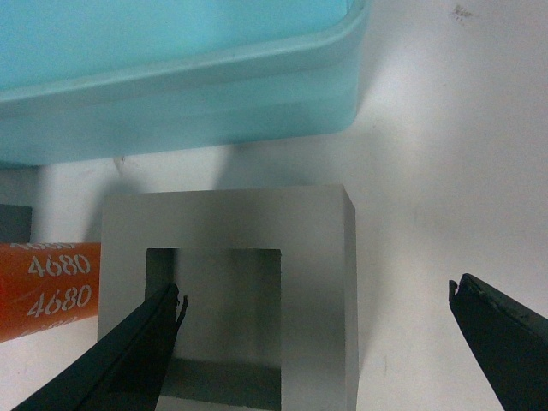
As shown by the wrist cam, the gripper reaches the square-recess cube at (294, 359) in aim by moving down.
As shown by the wrist cam, the gripper reaches the blue box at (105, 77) in aim by moving up.
Only counting the approach direction, the blue box is forward of the fingertip plane by 5cm.
The fingertips would come level with the orange cylinder after a forward move of 5cm.
The square-recess cube at (294, 359) lies at roughly 11cm from the camera.
